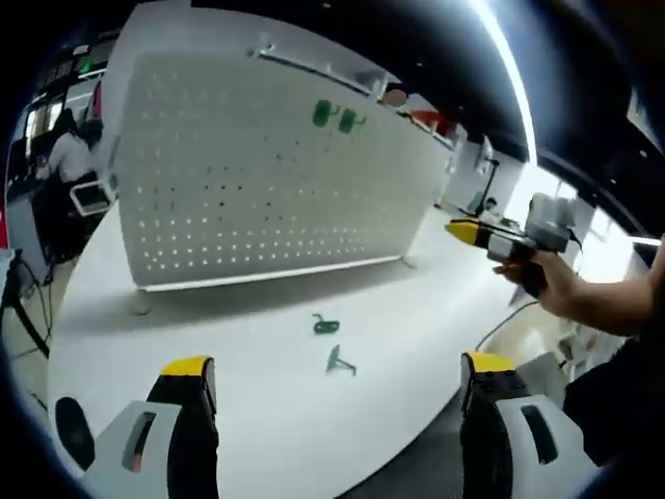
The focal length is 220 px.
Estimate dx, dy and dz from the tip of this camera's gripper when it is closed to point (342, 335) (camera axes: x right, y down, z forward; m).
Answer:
(0.013, 0.083, 0.227)

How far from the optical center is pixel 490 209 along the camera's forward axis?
3.844m

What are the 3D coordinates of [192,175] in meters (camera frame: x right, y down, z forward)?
(-0.195, -0.108, 0.242)

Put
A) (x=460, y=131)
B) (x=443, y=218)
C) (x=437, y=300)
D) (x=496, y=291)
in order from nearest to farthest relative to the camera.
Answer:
(x=437, y=300), (x=496, y=291), (x=443, y=218), (x=460, y=131)

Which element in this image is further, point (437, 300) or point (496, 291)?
point (496, 291)

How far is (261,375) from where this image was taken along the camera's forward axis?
24.6 centimetres

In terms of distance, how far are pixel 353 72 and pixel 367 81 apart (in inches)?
12.77

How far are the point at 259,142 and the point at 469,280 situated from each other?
0.770 metres

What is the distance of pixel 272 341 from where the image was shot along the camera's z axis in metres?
0.300

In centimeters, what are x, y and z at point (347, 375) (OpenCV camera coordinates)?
(1.7, 17.3, 28.3)

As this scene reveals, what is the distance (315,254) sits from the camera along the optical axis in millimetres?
464

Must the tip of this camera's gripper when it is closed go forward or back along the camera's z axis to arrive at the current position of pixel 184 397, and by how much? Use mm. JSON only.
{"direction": "back", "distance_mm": 69}

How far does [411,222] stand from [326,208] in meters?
0.312

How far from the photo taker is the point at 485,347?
1.294 feet

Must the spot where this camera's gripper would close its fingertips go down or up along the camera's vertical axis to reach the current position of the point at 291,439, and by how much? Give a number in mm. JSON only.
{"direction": "down", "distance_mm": 157}

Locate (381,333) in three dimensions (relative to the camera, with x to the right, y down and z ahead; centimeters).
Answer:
(8.3, 14.2, 37.7)

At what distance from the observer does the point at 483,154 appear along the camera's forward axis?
5.295 ft

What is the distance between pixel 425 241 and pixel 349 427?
84.0cm

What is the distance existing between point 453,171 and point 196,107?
16.323 ft

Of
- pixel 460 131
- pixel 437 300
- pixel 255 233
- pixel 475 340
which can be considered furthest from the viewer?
pixel 460 131

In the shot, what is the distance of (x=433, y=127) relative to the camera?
3.085 m

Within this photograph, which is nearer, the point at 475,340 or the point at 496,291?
the point at 475,340

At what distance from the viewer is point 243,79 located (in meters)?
0.202

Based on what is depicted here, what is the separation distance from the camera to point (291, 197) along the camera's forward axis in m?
0.355

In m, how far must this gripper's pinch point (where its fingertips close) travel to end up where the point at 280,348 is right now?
0.205

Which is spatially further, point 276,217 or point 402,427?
point 276,217

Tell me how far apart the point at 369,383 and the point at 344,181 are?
1.132ft
